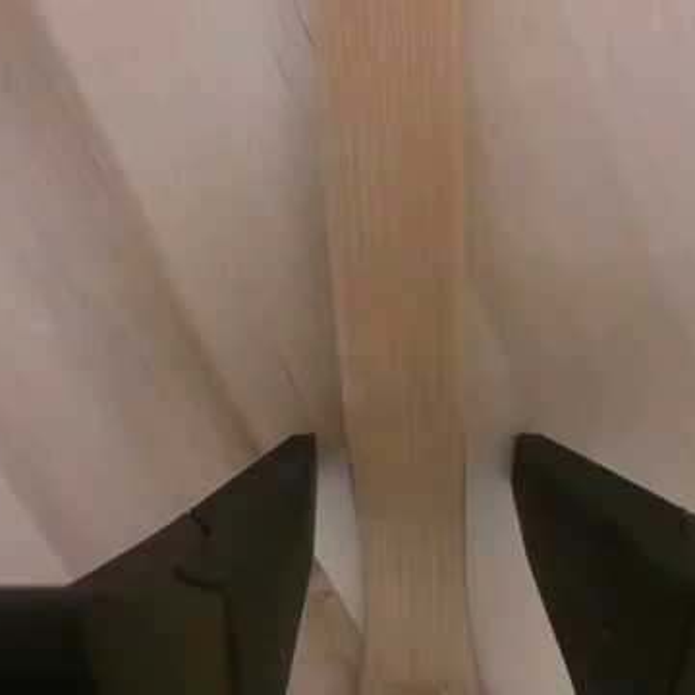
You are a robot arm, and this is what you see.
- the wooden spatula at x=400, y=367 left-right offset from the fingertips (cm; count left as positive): +0.5
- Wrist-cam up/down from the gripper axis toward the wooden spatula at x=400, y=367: up
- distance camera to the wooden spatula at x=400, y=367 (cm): 9.4
